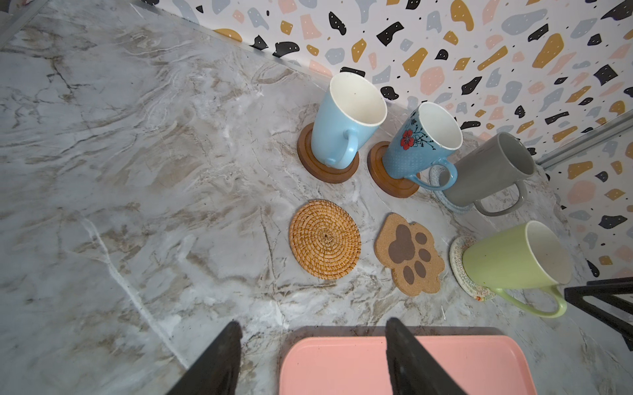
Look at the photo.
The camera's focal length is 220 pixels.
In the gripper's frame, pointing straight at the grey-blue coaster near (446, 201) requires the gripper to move down.
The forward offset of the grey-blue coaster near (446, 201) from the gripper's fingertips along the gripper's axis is 32.2 centimeters.
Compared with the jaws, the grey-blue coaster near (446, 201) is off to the right.
